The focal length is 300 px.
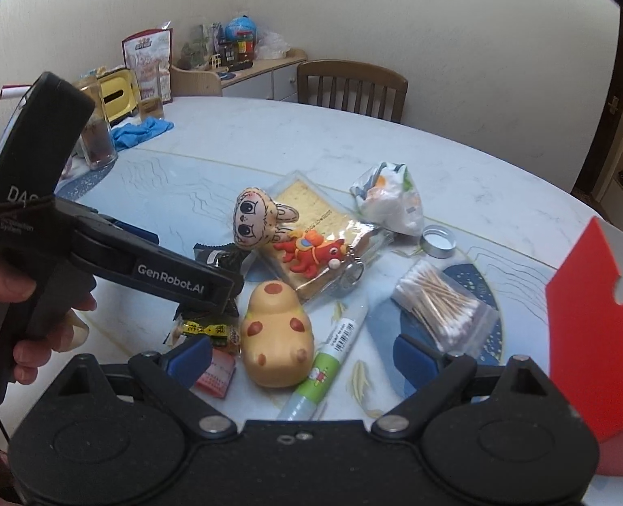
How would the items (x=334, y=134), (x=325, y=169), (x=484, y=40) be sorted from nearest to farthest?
1. (x=325, y=169)
2. (x=334, y=134)
3. (x=484, y=40)

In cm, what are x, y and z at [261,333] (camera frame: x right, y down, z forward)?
(-3.1, 4.9, 17.8)

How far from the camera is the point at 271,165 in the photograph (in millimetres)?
418

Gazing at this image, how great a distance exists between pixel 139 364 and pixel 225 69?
3.409 feet

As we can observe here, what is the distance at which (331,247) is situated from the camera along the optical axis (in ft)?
0.77

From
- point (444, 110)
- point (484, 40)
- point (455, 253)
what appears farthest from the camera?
point (444, 110)

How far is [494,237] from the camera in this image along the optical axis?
325 millimetres

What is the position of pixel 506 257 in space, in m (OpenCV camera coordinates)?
(0.229, 0.003, 0.301)

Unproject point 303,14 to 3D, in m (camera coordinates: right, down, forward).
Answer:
(-0.029, -0.990, 0.960)

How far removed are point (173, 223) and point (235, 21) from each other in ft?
3.79

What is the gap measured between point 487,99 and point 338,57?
61.7cm

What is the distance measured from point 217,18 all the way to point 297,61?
398 millimetres

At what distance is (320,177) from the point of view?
397mm

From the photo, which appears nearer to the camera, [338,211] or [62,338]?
[62,338]

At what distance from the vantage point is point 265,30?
3.382 feet

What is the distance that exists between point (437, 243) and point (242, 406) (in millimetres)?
248

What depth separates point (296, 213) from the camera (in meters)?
0.26

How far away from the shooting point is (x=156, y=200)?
35.9 cm

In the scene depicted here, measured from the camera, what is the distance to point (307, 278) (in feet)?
0.77

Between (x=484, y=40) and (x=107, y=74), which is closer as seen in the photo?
(x=107, y=74)

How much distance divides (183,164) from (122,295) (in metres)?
0.25

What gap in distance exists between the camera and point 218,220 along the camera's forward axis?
0.33 meters

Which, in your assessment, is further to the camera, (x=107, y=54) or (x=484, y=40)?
(x=484, y=40)
